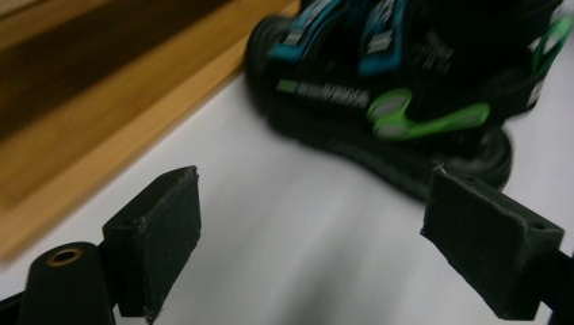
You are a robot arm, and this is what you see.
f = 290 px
**depth of the surface at column 393, row 202**
183 millimetres.

**Work out which of the surface at column 251, row 306 and the surface at column 237, row 214 is closer to the camera.**
The surface at column 251, row 306.

**Depth estimate for the surface at column 523, row 179, please.**
195 millimetres.

